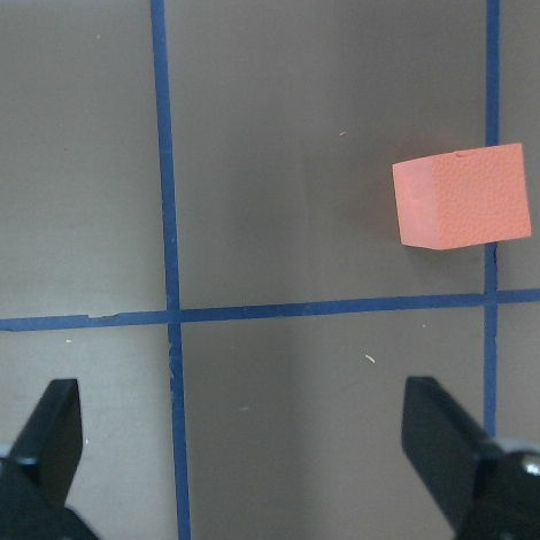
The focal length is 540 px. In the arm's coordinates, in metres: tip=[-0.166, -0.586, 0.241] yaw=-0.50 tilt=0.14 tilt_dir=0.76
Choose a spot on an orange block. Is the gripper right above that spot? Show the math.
Orange block: at (460, 198)
Spot straight below the gripper: (212, 290)
Gap right in the image ≈ 0.156 m
Gap up in the image ≈ 0.063 m
Image right, in the arm's axes = (cos(yaw), sin(yaw)) = (cos(-0.50), sin(-0.50)) = (0.878, -0.479)
Image up, in the arm's axes = (-sin(yaw), cos(yaw)) = (0.479, 0.878)
Move = gap right × image right + gap up × image up = 0.156 × (0.878, -0.479) + 0.063 × (0.479, 0.878) = (0.167, -0.019) m
Goal = tip + move = (-0.166, -0.586) + (0.167, -0.019) = (0.001, -0.605) m
Length of the move = √(0.167² + (-0.019)²) = 0.168 m
Lined up (within 0.02 m)? 0.168 ≥ 0.02, so no
